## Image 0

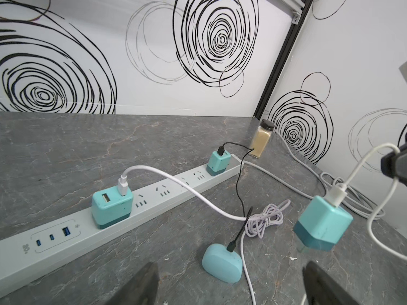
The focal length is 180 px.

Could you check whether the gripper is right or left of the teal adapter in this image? right
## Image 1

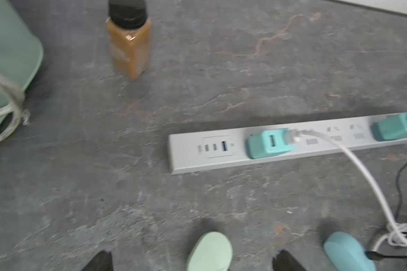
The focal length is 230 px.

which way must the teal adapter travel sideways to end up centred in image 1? left
